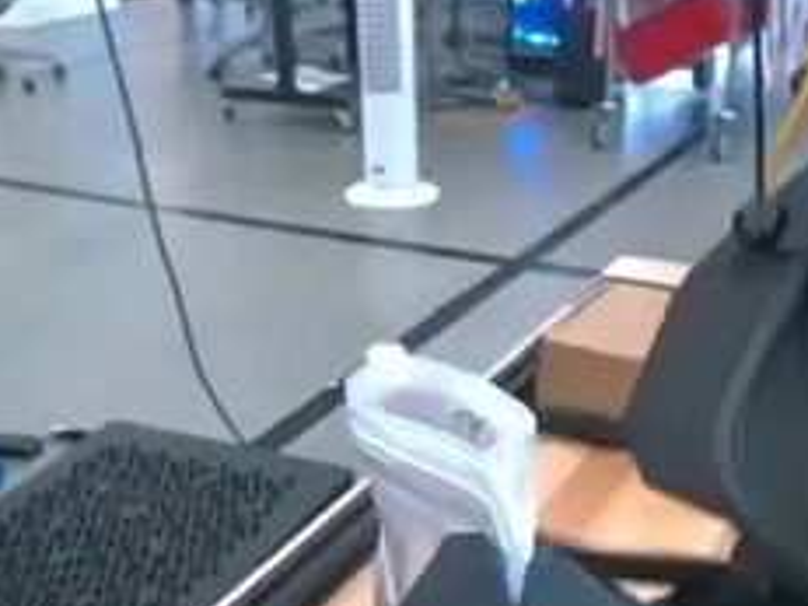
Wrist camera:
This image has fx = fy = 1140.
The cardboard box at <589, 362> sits 627mm from the camera.
